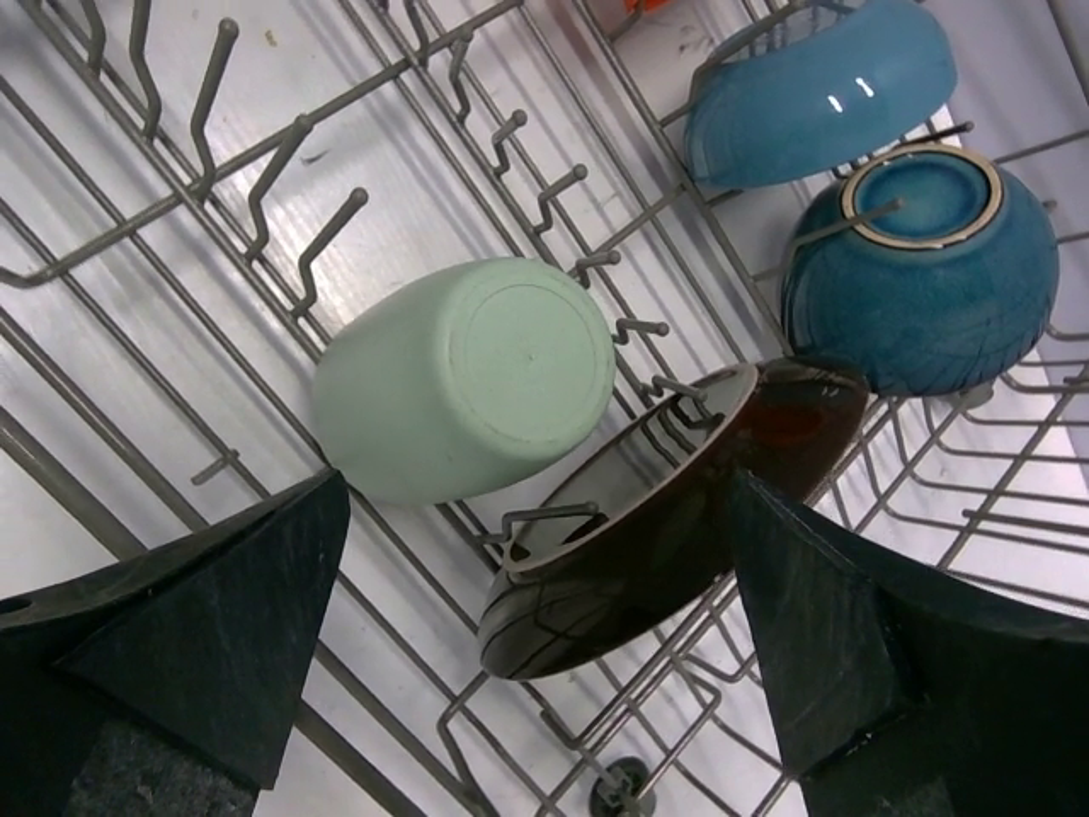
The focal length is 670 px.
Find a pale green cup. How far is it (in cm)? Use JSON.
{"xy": [463, 383], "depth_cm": 16.3}
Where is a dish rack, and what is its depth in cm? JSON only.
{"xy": [228, 177], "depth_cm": 27.1}
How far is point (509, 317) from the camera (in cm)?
16.8
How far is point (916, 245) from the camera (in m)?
0.271
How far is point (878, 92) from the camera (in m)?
0.253
